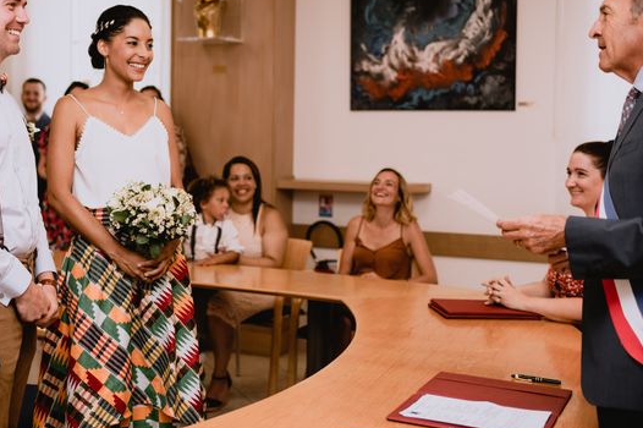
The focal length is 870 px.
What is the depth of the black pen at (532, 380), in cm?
243.9
